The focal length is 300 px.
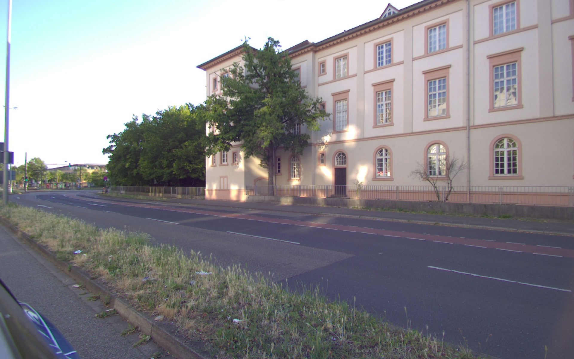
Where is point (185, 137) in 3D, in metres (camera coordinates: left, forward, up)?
(11.03, 33.81, 4.55)

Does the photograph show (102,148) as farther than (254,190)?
Yes

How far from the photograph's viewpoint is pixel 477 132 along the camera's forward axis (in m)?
17.4

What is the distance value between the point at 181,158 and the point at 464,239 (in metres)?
30.0

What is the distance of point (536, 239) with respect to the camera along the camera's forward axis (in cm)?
867

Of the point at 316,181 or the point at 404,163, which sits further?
the point at 316,181

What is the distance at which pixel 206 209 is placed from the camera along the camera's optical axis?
20065mm

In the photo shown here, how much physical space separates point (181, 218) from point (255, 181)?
12.7m

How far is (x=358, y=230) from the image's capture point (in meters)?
10.2

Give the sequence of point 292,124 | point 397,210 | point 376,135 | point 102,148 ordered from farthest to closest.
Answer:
point 102,148, point 292,124, point 376,135, point 397,210

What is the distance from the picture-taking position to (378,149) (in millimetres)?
21542

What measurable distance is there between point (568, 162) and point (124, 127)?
42.0m

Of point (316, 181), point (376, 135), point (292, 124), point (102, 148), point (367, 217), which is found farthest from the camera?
point (102, 148)

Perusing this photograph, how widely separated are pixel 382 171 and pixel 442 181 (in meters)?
7.26

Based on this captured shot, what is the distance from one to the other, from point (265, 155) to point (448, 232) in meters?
16.1

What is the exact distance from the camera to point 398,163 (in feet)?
67.3

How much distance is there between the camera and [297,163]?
26505mm

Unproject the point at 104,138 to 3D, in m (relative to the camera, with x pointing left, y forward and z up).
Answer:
(26.84, 45.02, 5.89)

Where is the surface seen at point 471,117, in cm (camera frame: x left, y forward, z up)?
(-1119, 1764, 353)

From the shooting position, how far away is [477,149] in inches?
687

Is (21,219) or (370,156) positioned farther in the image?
(370,156)

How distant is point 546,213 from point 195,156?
3208cm

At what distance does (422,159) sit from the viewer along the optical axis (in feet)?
63.9
